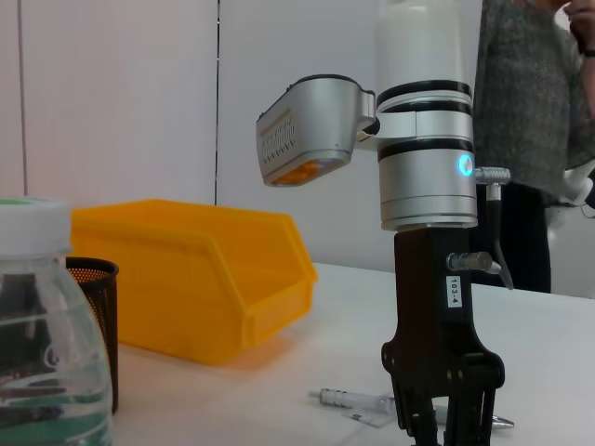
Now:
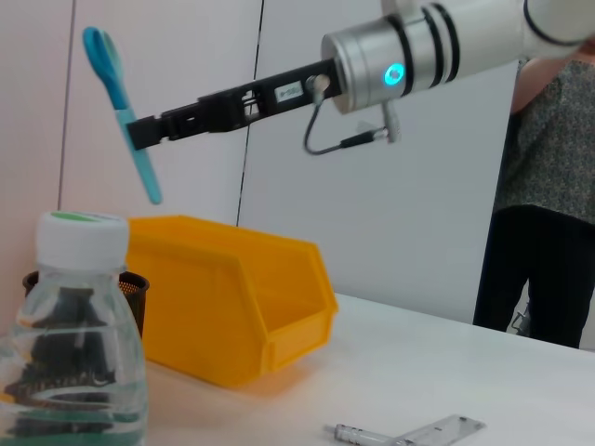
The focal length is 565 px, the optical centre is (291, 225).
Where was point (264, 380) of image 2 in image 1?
[248, 354]
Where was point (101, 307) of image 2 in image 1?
[48, 292]
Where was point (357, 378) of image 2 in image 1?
[341, 343]
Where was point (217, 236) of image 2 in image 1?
[190, 216]
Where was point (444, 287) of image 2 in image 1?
hidden
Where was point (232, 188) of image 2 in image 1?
[206, 167]
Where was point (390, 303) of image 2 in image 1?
[372, 268]
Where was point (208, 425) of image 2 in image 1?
[193, 402]
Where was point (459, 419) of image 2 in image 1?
hidden
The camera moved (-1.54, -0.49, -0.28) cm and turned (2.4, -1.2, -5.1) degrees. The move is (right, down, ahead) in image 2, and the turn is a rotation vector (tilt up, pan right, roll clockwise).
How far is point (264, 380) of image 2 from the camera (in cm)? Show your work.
Same point in image 1: (248, 354)
Lens distortion: small
Corrected for the turn = (248, 354) rotated by (-2.4, 1.2, 5.1) degrees = (247, 375)
Shift in x = 247 - 264 = -17 px
Pixels from centre = 247 - 291 = -44 px
Depth = (focal length * move right - pixels from centre * move ahead) / shift = (565 * (-1.54) - (-44) * (-0.28)) / (-17) = (-870.1 - 12.32) / (-17) = -882.42 / (-17) = 51.9 cm
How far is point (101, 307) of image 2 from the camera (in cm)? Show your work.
Same point in image 1: (48, 292)
Lens distortion: small
Corrected for the turn = (48, 292) rotated by (-2.4, 1.2, 5.1) degrees = (55, 294)
Shift in x = 55 - 101 = -46 px
Pixels from centre = 55 - 291 = -236 px
Depth = (focal length * move right - pixels from centre * move ahead) / shift = (565 * (-1.54) - (-236) * (-0.28)) / (-46) = (-870.1 - 66.08) / (-46) = -936.18 / (-46) = 20.4 cm
